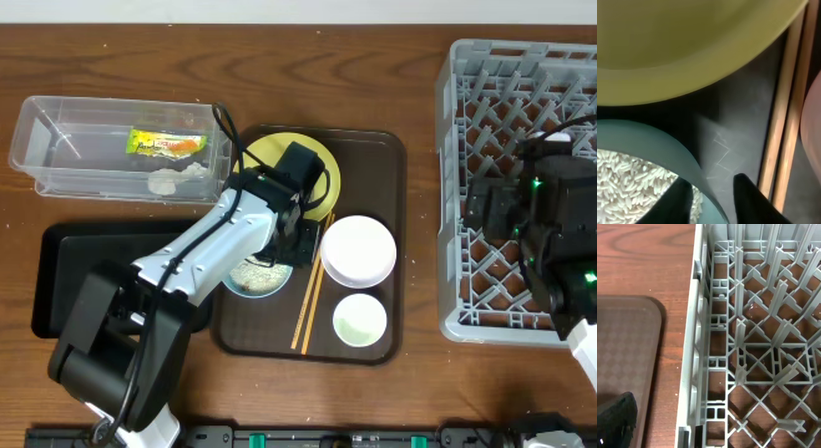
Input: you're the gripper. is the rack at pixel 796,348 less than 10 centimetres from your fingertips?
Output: Nope
